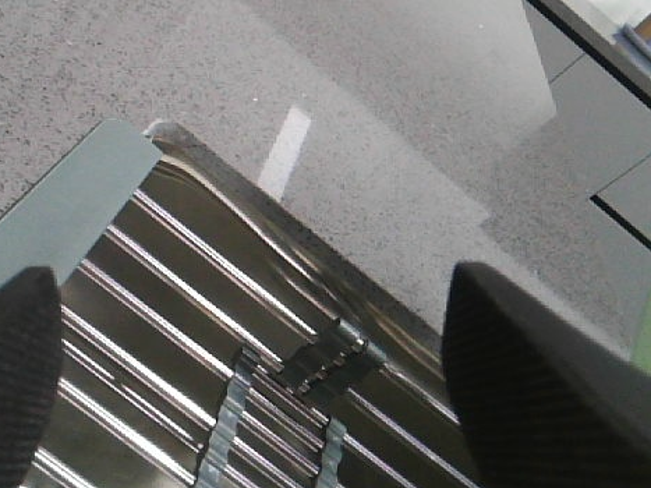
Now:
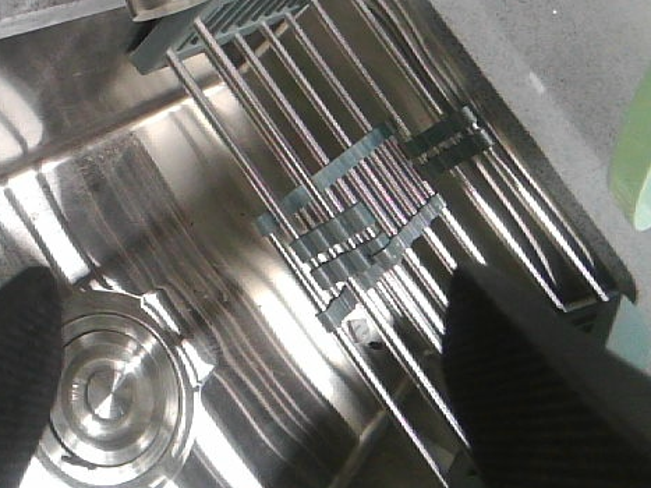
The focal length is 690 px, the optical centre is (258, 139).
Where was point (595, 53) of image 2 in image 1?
[427, 137]
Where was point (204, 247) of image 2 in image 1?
out of view
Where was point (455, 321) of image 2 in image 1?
on the gripper
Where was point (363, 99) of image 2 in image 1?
[210, 338]
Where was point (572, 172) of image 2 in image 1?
hidden
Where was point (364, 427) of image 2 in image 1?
out of view
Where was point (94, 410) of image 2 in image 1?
out of view
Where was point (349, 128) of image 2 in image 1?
[204, 388]
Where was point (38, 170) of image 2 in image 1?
out of view
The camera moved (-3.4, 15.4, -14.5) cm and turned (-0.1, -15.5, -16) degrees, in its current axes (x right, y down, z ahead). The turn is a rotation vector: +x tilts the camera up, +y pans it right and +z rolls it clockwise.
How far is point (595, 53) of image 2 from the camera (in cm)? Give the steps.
In image 1: (427, 137)
Lens distortion: small
With the camera's turn undone = (427, 137) rotated by (0.1, 15.5, 16) degrees = (635, 215)
Disparity in y = 215 - 53 = 162 px
Pixels from centre = 215 - 139 = 76 px
Depth = (focal length · move down - pixels from centre · move ahead) / disparity = (690 · 15.4 - 76 · (-14.5)) / 162 = (10626 - (-1102)) / 162 = 11728 / 162 = 72.4 cm
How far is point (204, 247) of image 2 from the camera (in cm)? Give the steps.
In image 1: out of view, so can't triangulate
Depth ≈ 55.0 cm
